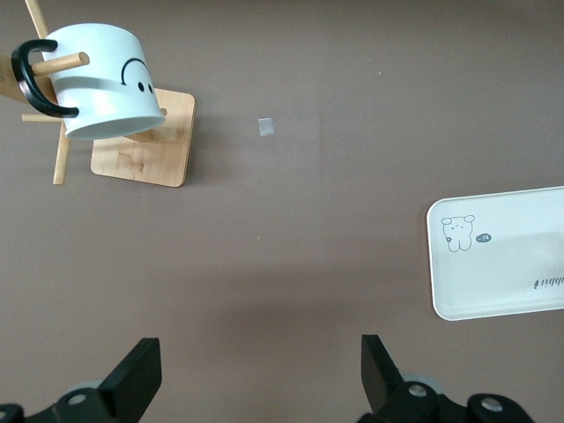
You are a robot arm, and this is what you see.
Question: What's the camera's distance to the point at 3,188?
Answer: 59.1 cm

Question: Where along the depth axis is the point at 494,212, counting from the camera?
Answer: 60.0 cm

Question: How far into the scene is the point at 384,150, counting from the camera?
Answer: 59.3 cm

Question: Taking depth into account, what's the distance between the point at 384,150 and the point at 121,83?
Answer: 43.1 cm

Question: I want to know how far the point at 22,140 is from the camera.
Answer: 58.7 cm

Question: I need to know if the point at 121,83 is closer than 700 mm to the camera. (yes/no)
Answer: yes

